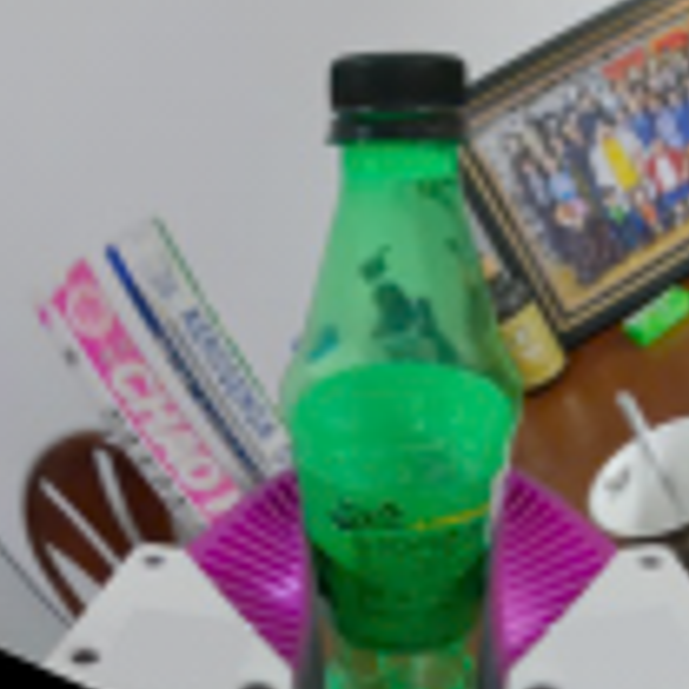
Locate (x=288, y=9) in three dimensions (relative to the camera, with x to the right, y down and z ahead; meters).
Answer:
(-0.088, -0.452, 0.699)

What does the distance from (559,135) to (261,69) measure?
0.413 meters

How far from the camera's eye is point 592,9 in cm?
64.2

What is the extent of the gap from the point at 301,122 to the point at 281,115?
30mm

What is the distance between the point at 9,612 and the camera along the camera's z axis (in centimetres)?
111.5

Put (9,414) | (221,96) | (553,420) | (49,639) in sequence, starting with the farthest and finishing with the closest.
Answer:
(49,639)
(9,414)
(221,96)
(553,420)

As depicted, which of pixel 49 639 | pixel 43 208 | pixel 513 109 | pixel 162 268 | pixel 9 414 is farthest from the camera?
pixel 49 639

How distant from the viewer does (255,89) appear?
0.740 m

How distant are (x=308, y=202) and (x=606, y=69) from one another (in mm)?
439

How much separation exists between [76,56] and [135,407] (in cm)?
61.3

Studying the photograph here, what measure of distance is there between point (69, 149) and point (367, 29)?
0.497m

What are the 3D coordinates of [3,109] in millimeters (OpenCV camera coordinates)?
(-596, -364, 799)

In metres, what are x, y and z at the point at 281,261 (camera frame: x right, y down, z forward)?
(-0.090, -0.114, 0.808)

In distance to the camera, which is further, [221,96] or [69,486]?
[69,486]

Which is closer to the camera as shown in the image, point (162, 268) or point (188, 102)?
point (162, 268)

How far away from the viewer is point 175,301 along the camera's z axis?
1.791ft

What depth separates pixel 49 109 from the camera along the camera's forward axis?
78.8 centimetres

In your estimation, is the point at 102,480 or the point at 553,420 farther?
the point at 102,480

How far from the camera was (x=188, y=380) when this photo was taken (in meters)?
0.565

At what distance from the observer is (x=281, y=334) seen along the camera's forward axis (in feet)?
2.757

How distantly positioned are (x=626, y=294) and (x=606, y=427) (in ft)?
0.731

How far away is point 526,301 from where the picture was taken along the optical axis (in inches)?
24.66

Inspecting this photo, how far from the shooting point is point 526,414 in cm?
63.4
